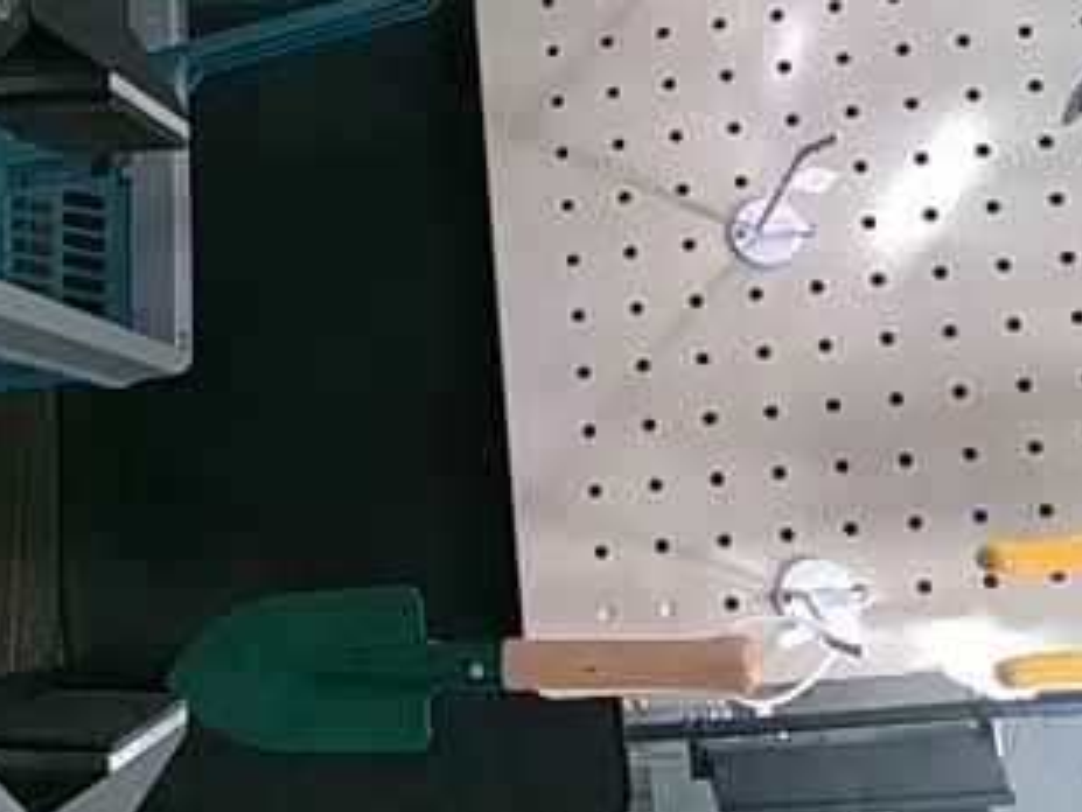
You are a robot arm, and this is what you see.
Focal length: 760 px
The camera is 38.5 cm above the table.
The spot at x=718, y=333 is 2.1 cm above the table.
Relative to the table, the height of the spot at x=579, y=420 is 2.1 cm.
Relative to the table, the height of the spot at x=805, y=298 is 2.2 cm.
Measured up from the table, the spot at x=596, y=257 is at 2.0 cm.
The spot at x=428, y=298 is 0.0 cm above the table.
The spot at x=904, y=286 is 2.2 cm above the table.
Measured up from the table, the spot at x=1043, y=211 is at 2.2 cm.
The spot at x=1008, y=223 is 2.2 cm above the table.
